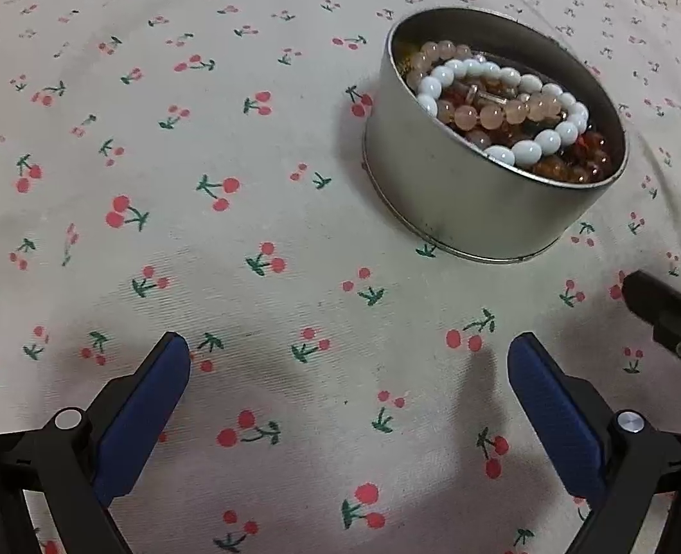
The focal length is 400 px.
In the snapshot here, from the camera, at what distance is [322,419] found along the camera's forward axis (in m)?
0.112

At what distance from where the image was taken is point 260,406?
0.369 feet

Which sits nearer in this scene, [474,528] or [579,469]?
[579,469]

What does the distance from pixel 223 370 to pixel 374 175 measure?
0.285ft

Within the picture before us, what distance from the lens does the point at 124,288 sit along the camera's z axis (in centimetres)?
12.1

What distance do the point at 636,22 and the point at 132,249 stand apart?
390mm

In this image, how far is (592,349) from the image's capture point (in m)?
0.128

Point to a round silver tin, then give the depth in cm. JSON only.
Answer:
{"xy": [465, 199], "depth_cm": 11.5}

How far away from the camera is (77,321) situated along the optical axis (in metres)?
0.117

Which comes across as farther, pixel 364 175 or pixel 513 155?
pixel 364 175

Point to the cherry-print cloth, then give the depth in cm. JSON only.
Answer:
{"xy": [195, 218], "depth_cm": 13.0}

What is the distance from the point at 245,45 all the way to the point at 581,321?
0.624ft

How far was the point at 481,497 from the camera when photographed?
10.1 centimetres

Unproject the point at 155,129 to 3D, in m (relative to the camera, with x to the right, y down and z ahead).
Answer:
(-0.075, -0.057, 0.139)

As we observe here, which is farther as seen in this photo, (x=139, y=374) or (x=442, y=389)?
(x=442, y=389)

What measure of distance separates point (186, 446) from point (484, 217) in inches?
4.54

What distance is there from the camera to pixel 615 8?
8.70 inches

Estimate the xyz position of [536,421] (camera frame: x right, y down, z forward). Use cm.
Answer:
(5.2, 4.0, 9.2)

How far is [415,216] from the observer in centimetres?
13.6
